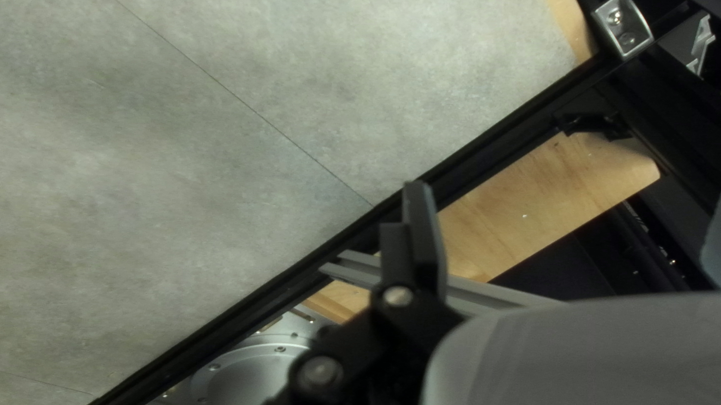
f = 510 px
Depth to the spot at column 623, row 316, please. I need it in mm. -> 78 millimeters
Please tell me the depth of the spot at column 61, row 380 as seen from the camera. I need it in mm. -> 421 millimeters
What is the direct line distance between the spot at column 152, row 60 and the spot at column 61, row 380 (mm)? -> 301 millimeters
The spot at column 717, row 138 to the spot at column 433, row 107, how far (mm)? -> 144 millimeters
